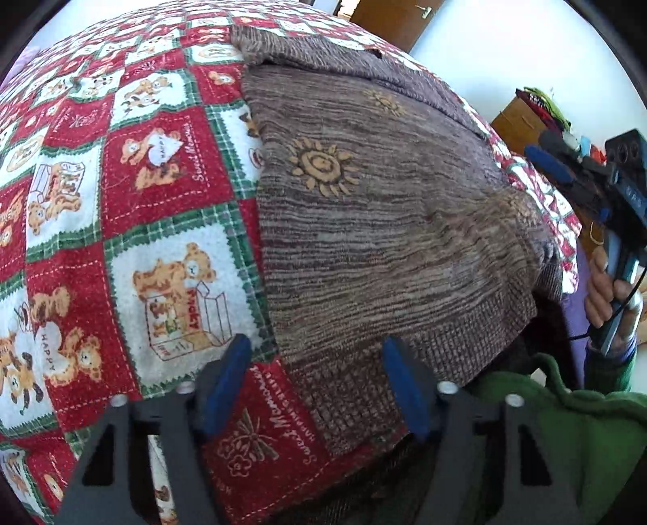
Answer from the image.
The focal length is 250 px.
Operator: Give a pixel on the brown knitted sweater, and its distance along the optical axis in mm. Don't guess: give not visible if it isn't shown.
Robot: (384, 226), 166 mm
